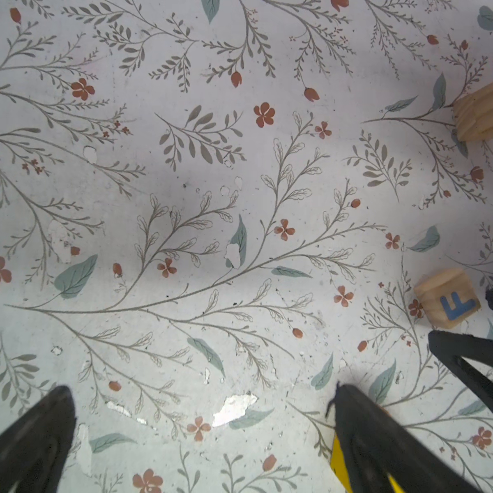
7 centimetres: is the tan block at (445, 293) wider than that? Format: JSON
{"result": false}

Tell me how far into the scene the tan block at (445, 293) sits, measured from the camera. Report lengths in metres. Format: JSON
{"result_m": 0.195}

